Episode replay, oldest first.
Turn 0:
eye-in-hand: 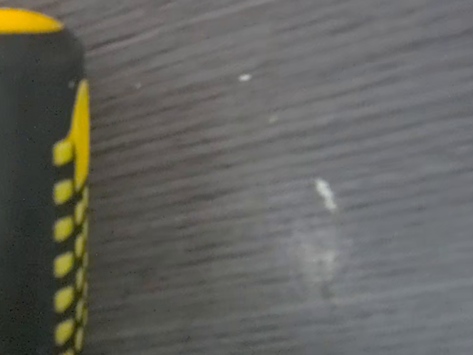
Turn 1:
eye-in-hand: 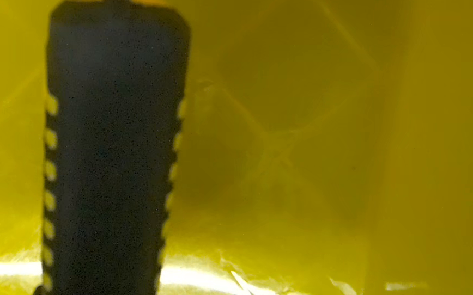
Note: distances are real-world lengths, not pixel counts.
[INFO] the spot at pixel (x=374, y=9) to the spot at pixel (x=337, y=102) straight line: 1 inch
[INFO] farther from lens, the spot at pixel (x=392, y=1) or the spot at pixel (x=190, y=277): the spot at pixel (x=190, y=277)
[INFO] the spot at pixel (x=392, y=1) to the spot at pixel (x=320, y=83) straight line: 1 inch
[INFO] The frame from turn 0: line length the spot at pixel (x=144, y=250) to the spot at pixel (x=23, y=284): 1 inch
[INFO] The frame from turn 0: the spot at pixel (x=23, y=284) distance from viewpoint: 3 inches
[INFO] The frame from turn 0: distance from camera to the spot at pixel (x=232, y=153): 4 inches
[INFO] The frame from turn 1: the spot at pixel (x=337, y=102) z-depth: 5 inches
